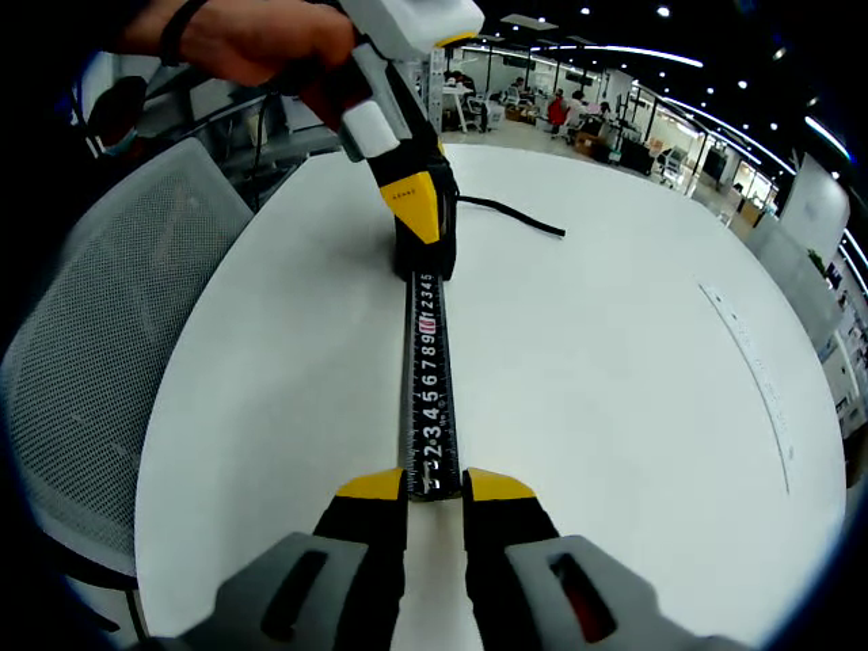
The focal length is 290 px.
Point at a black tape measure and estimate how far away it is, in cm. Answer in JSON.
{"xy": [431, 467], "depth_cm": 11.6}
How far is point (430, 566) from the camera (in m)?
0.10
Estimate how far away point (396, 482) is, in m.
0.09
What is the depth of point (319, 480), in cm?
12.6
